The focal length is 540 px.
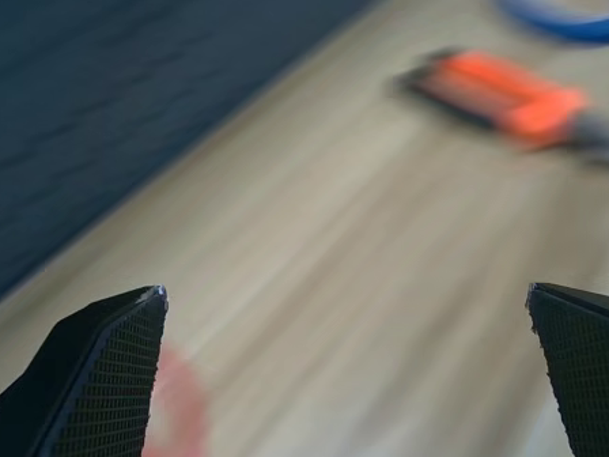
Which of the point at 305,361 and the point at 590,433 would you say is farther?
the point at 305,361

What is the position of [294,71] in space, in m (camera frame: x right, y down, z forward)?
(-0.007, -0.104, 0.361)

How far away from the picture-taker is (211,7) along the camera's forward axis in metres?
0.282

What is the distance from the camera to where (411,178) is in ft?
0.982

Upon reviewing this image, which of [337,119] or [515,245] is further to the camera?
[337,119]

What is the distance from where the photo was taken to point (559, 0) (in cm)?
40.5

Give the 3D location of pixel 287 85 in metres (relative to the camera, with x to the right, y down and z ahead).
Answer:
(-0.011, -0.093, 0.353)

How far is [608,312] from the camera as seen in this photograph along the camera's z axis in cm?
8.0

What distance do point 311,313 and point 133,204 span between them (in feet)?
0.400

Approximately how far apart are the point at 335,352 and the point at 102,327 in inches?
6.93

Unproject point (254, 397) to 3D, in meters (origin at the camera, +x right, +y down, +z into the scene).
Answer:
(-0.021, 0.074, 0.231)

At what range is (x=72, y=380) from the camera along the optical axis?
0.216 ft

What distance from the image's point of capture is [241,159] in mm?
315

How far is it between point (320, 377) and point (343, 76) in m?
0.204

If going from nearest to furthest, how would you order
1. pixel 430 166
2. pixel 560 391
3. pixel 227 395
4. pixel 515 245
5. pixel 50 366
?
pixel 50 366 < pixel 560 391 < pixel 227 395 < pixel 515 245 < pixel 430 166

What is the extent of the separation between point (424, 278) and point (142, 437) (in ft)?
0.637

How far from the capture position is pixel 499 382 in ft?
0.745

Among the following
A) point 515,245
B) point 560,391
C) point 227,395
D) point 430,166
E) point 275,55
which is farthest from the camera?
point 275,55

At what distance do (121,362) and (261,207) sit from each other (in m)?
0.216

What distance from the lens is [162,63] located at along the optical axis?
277mm

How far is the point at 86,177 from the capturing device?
27.7 cm

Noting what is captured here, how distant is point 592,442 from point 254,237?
0.215 metres

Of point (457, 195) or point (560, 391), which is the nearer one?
point (560, 391)
